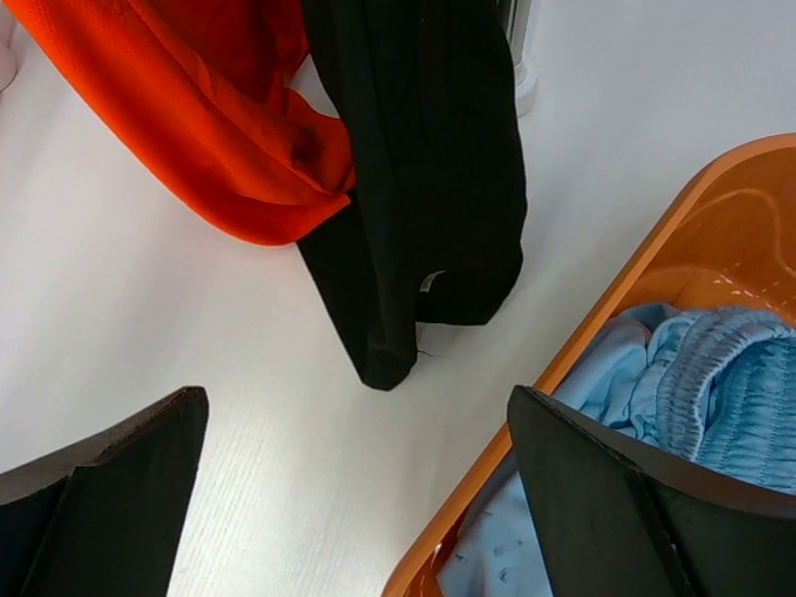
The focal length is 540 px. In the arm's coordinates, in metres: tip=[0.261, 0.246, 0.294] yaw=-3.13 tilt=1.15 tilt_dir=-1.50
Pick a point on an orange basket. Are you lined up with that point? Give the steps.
Orange basket: at (721, 248)
Spot straight below the gripper: (407, 453)
Gap right in the image ≈ 0.226 m
Gap up in the image ≈ 0.133 m
Image right, in the arm's axes = (cos(yaw), sin(yaw)) = (cos(-3.13), sin(-3.13)) = (-1.000, -0.012)
Image up, in the arm's axes = (-sin(yaw), cos(yaw)) = (0.012, -1.000)
Move = gap right × image right + gap up × image up = 0.226 × (-1.000, -0.012) + 0.133 × (0.012, -1.000) = (-0.224, -0.136) m
Target = tip + move = (0.261, 0.246) + (-0.224, -0.136) = (0.037, 0.110) m
Length of the move = √((-0.224)² + (-0.136)²) = 0.262 m
Lined up (within 0.02 m)? 0.262 ≥ 0.02, so no
